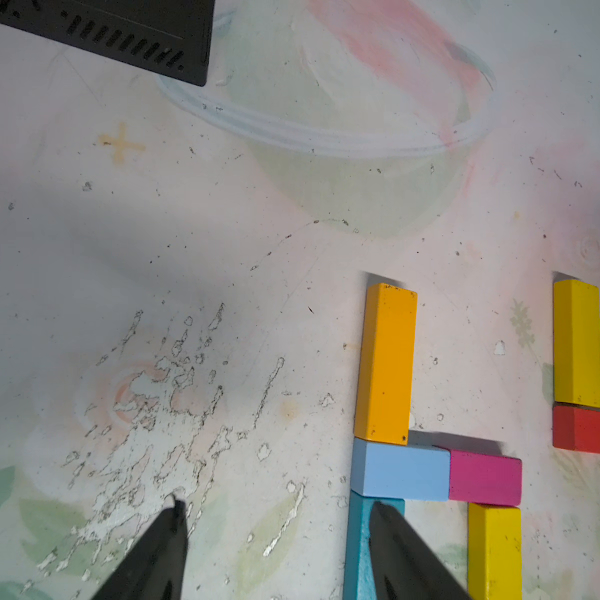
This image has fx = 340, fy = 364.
Horizontal alignment with the teal block @ 358,561 requires moving which way, left or right?

Right

What forward distance along the gripper's axis separates the fingertips from the teal block @ 358,561? A rough figure will do.

Roughly 5 centimeters

